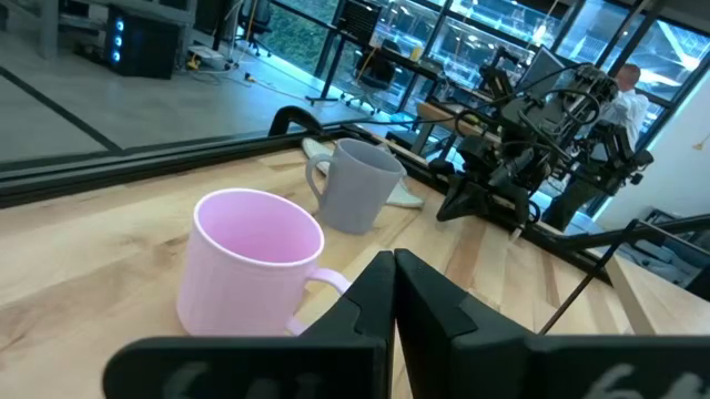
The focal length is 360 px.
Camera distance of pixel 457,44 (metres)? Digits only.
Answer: 3.84
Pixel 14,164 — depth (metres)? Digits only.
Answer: 1.51
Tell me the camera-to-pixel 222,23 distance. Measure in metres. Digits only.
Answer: 4.10
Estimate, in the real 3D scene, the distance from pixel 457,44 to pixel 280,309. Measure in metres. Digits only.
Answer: 4.17
